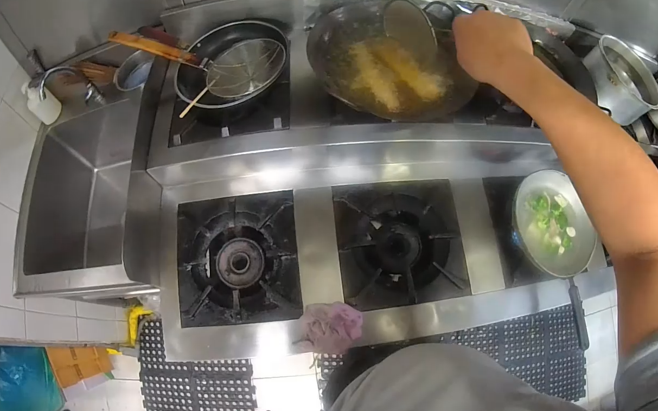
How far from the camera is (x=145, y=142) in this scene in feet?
2.318

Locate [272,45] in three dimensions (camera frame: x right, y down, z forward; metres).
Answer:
(-0.160, -0.419, 0.793)

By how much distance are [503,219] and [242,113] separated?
27.82 inches

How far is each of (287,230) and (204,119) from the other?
0.341 metres

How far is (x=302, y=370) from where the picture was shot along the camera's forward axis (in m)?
1.391

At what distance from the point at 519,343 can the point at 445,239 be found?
1150mm

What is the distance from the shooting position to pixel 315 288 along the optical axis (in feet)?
2.372

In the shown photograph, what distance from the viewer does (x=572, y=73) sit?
30.48 inches

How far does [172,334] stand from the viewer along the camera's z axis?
70.6 cm

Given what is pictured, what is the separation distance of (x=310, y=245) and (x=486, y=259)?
436mm

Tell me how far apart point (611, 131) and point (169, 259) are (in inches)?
33.82

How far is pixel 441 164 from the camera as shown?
0.948 m

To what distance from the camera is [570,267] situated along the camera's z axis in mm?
702

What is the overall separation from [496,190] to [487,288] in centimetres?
26.7

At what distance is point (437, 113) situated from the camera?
730 mm

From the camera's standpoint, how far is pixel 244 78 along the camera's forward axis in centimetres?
77.6

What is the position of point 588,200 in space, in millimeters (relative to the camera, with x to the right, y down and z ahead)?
(251, -12, 254)

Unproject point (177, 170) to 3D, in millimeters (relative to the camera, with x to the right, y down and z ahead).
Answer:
(-412, -102, 836)
